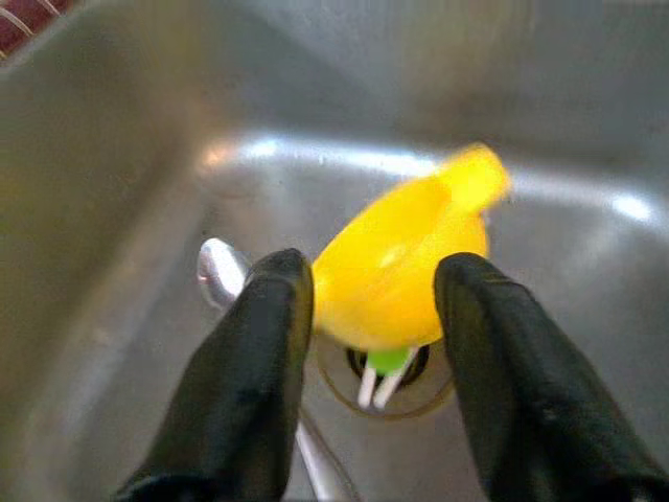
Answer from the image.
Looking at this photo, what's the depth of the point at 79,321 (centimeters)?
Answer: About 25.9 centimetres from the camera.
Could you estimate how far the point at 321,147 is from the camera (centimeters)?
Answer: I'd estimate 31.9 centimetres.
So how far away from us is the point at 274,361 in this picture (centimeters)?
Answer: Roughly 6.2 centimetres.
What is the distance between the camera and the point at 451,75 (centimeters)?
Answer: Around 24.5 centimetres.
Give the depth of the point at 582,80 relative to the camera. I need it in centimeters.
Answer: Its depth is about 22.3 centimetres.
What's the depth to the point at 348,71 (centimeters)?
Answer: 26.3 centimetres.
